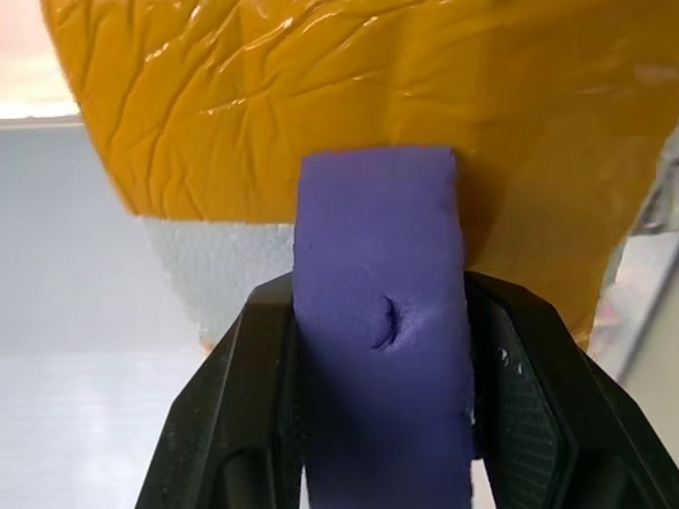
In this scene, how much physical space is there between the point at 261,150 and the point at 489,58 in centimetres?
4.0

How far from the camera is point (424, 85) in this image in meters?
0.082

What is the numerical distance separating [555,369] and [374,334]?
0.023 meters

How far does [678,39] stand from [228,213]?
0.079 meters

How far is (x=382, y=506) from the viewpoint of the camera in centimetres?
8.0

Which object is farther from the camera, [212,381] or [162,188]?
[162,188]

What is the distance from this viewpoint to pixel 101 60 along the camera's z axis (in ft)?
0.283

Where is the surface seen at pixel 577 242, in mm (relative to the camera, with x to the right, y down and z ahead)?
(46, -2, 103)

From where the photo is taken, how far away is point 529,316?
0.075 meters

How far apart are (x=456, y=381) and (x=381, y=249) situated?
2.1 centimetres

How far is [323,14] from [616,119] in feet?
0.162

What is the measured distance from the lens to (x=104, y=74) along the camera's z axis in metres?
0.088

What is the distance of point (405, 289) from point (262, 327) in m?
0.021

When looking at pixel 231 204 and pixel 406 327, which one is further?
pixel 231 204

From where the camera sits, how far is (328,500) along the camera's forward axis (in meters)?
0.081

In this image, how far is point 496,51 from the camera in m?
0.076

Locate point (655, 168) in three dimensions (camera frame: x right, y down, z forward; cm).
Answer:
(5.6, -1.5, 9.4)

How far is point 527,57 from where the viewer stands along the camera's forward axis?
7.6 centimetres

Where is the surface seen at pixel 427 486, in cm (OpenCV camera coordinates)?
(1.3, 3.4, 7.7)

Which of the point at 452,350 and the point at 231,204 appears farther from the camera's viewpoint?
the point at 231,204

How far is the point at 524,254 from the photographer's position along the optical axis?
104 millimetres
